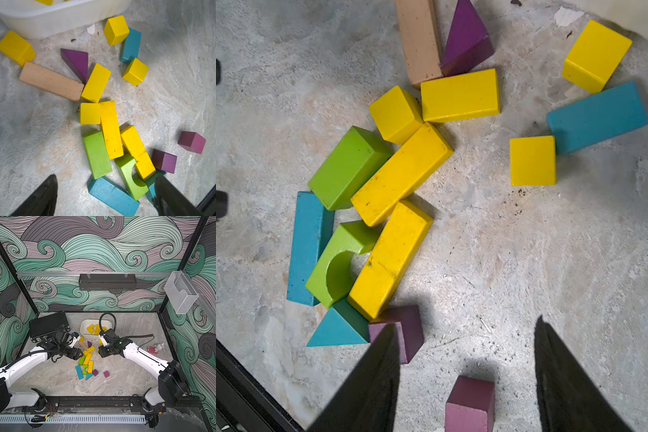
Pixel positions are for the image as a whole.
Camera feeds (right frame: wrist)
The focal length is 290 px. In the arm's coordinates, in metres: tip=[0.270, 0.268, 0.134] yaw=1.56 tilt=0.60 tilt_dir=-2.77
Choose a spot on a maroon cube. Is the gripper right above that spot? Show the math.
Maroon cube: pixel (469, 403)
Going straight down, the gripper lands at: (503, 261)
Error right in the picture ≈ -0.022 m
Error up in the picture ≈ -0.087 m
Picture right, in the arm's axes = (cos(yaw), sin(yaw)) = (cos(1.56), sin(1.56)) = (0.011, 1.000)
Picture up, in the arm's axes = (-sin(yaw), cos(yaw)) = (-1.000, 0.011)
Move = error right × picture right + error up × picture up = -0.022 × (0.011, 1.000) + (-0.087) × (-1.000, 0.011) = (0.087, -0.023) m
Target = tip + move = (0.270, 0.268) + (0.087, -0.023) = (0.357, 0.245) m
Length of the move = √(0.087² + (-0.023)²) = 0.090 m
Lined up (within 0.02 m)? 0.090 ≥ 0.02, so no
